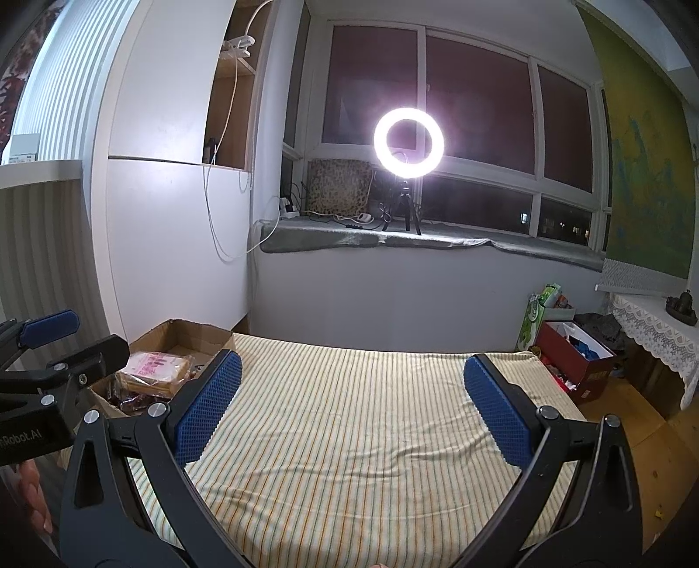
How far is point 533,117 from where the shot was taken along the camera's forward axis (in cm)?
133.5

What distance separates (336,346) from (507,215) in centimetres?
139.7

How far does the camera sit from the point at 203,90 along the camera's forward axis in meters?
0.470

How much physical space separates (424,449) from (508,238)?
1.338 meters

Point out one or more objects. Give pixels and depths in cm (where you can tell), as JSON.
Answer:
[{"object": "tripod", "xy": [406, 202], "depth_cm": 95.5}, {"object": "pink-labelled packet", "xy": [155, 369], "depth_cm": 29.1}, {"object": "green bag", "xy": [538, 315], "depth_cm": 84.0}, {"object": "red box", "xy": [577, 354]}]

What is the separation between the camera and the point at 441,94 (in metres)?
1.364

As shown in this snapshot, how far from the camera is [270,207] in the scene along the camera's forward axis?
106.3 centimetres

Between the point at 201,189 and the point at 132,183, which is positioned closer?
the point at 132,183

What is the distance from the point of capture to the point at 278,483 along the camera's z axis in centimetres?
22.8

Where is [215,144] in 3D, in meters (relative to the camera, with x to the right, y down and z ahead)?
(-0.472, -0.461, 0.770)

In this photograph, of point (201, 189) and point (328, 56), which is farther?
point (328, 56)

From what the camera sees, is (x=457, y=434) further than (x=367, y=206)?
No

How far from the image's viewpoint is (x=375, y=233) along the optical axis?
0.884m

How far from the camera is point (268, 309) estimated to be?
98.9 cm

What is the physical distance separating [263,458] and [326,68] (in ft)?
6.234

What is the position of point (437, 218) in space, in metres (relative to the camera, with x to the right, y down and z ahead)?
(0.535, -0.364, 1.591)

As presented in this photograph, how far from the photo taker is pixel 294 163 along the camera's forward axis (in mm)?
1500

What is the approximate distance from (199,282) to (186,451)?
2.199 feet
